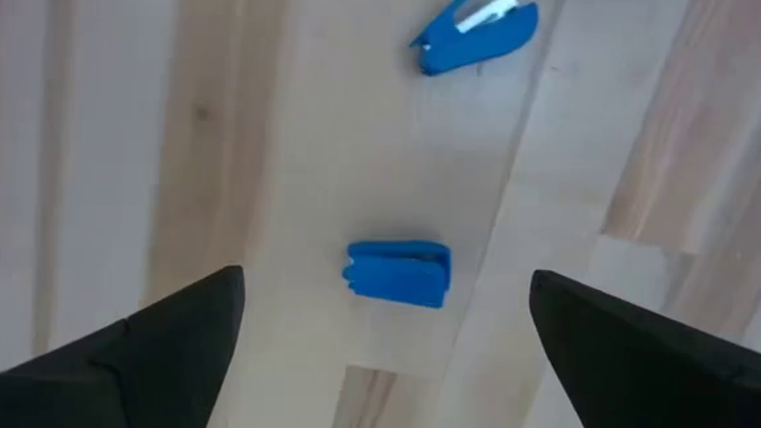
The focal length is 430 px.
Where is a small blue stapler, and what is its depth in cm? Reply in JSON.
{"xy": [398, 273], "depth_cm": 15.5}
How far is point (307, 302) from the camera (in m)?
0.178
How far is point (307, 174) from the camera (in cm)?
16.5
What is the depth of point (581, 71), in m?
0.157
